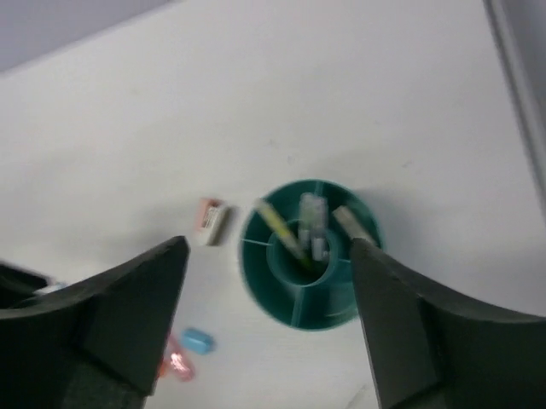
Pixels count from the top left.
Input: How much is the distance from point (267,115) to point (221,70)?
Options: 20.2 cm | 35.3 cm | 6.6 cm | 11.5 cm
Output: 11.5 cm
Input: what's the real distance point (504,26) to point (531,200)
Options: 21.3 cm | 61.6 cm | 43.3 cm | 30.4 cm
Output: 21.3 cm
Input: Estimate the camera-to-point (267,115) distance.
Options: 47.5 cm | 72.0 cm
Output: 47.5 cm
